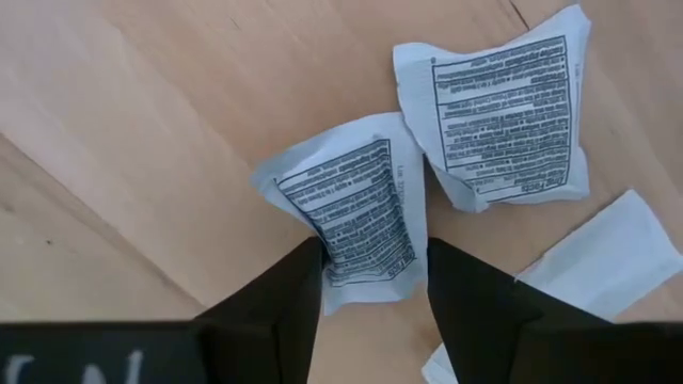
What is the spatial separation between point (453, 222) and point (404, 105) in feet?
0.135

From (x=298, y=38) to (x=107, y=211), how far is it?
78mm

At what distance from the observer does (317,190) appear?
97mm

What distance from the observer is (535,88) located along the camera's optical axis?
3.66 inches

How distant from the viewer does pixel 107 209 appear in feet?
0.344

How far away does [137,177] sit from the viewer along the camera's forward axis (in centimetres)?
10.2

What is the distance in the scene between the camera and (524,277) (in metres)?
0.117

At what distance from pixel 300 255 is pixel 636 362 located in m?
0.068

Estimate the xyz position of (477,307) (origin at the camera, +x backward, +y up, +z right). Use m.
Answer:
(-0.072, -0.024, 0.028)

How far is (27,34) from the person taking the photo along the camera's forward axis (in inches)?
3.55

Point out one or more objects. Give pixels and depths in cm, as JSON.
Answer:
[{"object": "plain white packet", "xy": [603, 256], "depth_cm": 11.4}, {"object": "sachet", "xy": [352, 208], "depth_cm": 10.0}]

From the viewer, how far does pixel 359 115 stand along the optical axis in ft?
0.326

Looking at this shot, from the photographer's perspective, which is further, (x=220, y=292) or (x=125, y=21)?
(x=220, y=292)

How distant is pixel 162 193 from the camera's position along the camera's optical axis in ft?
0.341

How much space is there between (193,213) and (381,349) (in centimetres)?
7.9

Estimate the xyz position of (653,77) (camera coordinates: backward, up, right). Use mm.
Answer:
(-99, 34, 90)

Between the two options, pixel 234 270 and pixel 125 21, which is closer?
pixel 125 21
